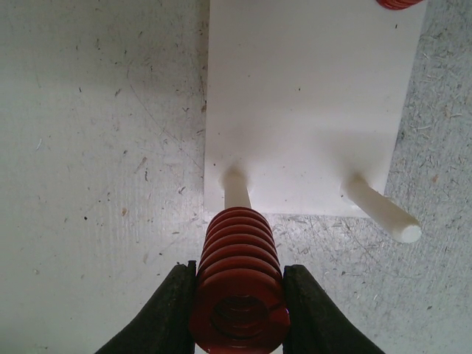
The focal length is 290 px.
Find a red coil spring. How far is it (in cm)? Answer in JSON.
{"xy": [240, 313], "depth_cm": 8.7}
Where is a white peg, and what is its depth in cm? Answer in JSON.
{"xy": [402, 226], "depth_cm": 13.2}
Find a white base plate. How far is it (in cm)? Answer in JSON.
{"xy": [308, 77], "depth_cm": 16.8}
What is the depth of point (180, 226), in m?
0.206
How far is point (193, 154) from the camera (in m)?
0.191
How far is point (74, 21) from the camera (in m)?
0.164
